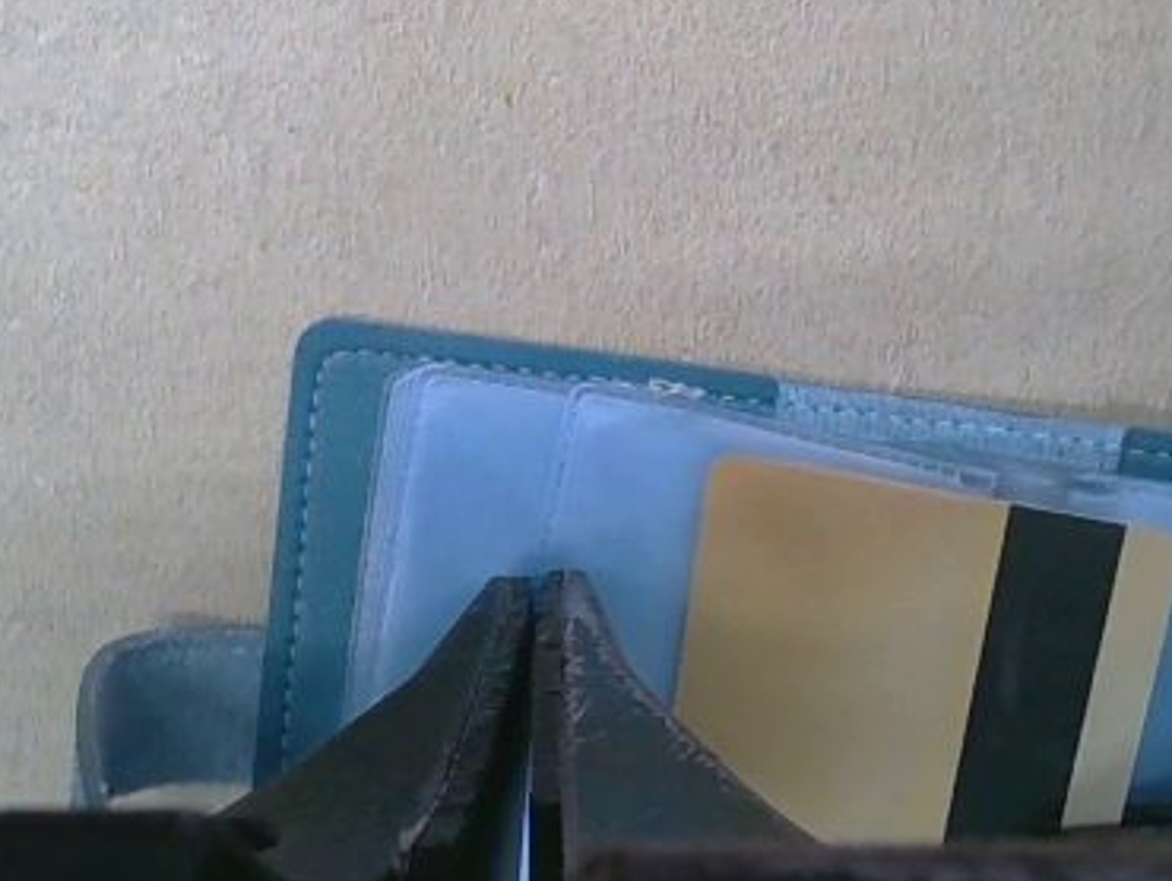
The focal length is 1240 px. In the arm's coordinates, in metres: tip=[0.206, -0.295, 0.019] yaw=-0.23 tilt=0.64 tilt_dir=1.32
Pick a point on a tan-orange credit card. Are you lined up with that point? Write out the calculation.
Tan-orange credit card: at (920, 663)
Spot straight below the gripper: (535, 581)
Gap right in the picture ≈ 0.047 m
Gap up in the picture ≈ -0.007 m
Picture right, in the arm's axes = (cos(yaw), sin(yaw)) = (cos(-0.23), sin(-0.23)) = (0.974, -0.228)
Picture up, in the arm's axes = (-sin(yaw), cos(yaw)) = (0.228, 0.974)
Move = gap right · picture right + gap up · picture up = 0.047 · (0.974, -0.228) + (-0.007) · (0.228, 0.974) = (0.044, -0.018) m
New position = tip + move = (0.206, -0.295) + (0.044, -0.018) = (0.250, -0.313) m
Distance to move = √(0.044² + (-0.018)²) = 0.048 m
Lined up (within 0.02 m)? 0.048 ≥ 0.02, so no
